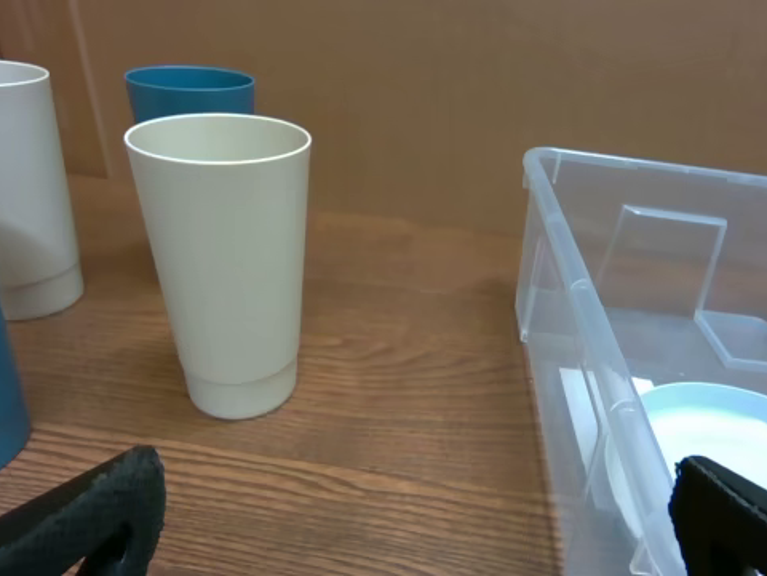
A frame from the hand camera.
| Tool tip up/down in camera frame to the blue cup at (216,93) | up |
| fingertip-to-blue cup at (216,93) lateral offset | 0.140m left |
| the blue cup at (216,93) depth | 0.351m |
